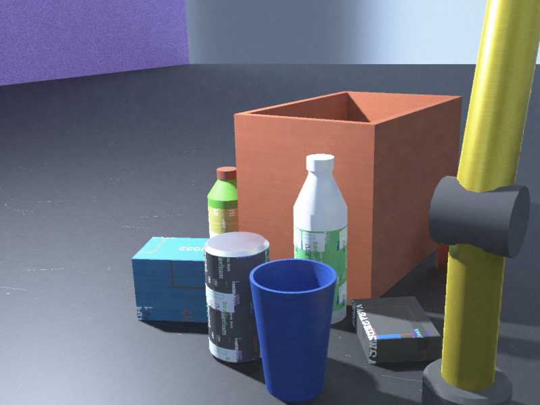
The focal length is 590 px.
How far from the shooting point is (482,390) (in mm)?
489

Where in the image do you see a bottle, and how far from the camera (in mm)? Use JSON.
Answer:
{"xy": [323, 225], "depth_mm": 642}

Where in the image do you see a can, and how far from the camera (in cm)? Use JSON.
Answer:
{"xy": [233, 295], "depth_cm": 57.6}

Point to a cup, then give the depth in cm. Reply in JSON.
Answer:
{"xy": [293, 325], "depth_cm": 50.7}

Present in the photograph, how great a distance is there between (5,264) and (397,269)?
0.569m

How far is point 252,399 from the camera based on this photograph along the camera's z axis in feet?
1.782

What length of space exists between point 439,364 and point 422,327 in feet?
0.267

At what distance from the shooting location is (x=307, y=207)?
25.38 inches

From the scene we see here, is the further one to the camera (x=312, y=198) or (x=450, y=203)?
(x=312, y=198)

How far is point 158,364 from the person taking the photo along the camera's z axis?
0.605 metres

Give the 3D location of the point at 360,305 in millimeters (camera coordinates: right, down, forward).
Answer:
(100, 114, 659)

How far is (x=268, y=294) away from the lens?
50.4cm

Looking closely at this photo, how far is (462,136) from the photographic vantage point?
177.0 centimetres

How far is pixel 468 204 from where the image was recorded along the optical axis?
448 mm

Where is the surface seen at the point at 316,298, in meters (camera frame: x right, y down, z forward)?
(0.039, 0.081, 0.503)

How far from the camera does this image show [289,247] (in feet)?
2.535

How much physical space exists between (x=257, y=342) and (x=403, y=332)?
14.7 centimetres

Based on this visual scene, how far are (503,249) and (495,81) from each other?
0.126 meters

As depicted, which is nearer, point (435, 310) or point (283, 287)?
point (283, 287)

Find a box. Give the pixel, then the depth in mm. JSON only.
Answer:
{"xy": [395, 330], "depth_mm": 603}
